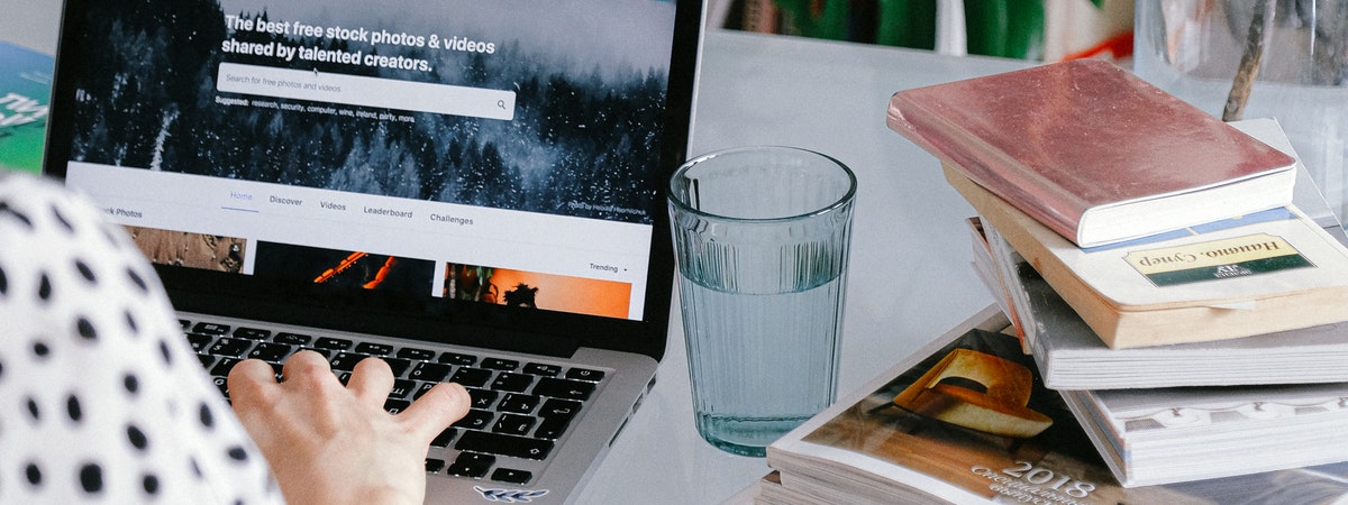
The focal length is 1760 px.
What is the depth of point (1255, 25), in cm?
81.4
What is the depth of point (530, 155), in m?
0.86
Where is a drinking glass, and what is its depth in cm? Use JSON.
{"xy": [761, 287], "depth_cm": 74.9}
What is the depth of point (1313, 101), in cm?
83.0
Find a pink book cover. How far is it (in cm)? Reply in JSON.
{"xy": [1081, 140], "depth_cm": 72.1}
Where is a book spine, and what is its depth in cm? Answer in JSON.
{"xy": [983, 167], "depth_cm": 71.2}
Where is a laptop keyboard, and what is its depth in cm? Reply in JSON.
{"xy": [492, 388], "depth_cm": 80.5}
